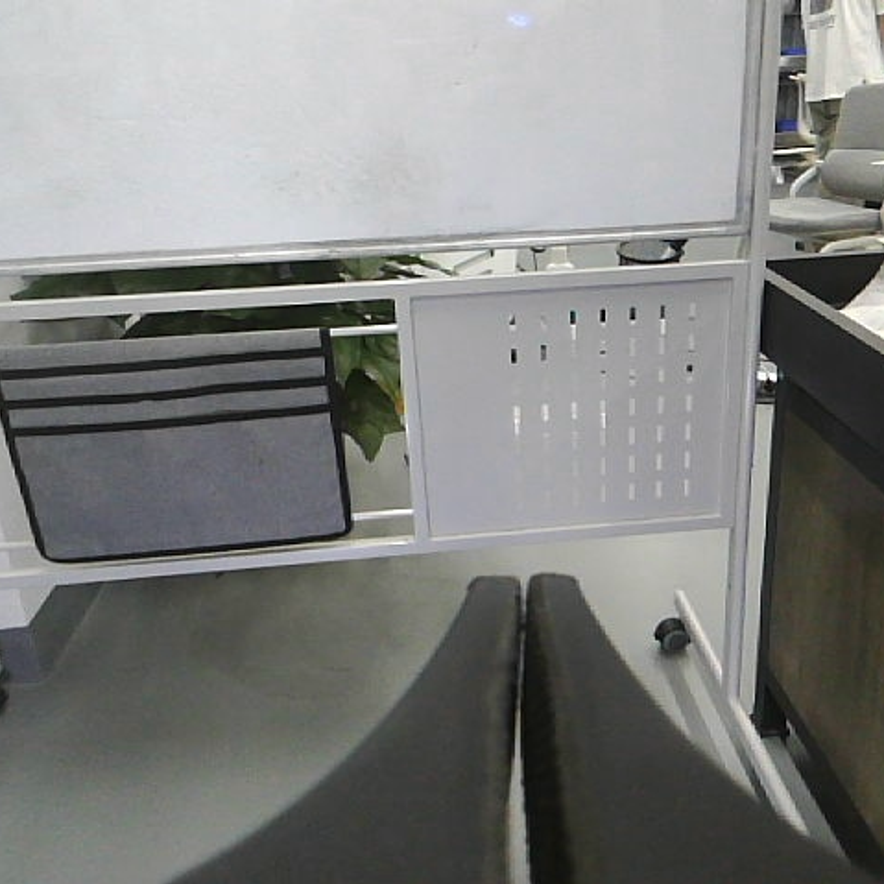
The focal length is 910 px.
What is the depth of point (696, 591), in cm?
185.8
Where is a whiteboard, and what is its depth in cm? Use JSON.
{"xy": [113, 128], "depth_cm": 103.2}
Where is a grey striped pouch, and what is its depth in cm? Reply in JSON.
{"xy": [187, 443], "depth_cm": 115.8}
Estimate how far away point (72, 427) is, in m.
1.137
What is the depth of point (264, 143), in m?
1.055
